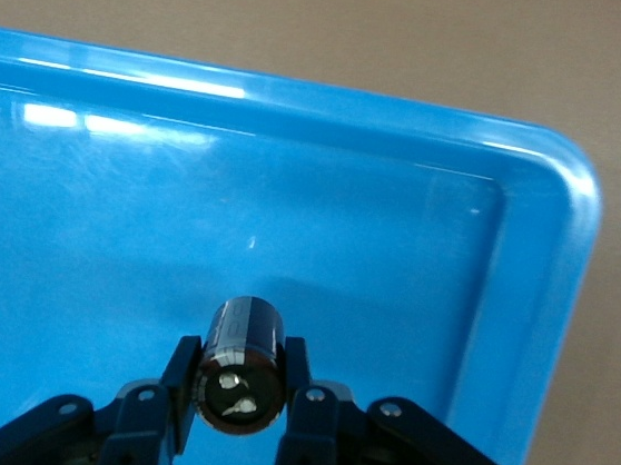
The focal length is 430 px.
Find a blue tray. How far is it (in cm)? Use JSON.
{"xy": [102, 194], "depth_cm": 21.1}
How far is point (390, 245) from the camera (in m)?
0.211
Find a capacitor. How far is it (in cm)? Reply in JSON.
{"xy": [238, 385], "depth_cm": 13.4}
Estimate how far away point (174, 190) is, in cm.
21.0
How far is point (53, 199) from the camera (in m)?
0.213
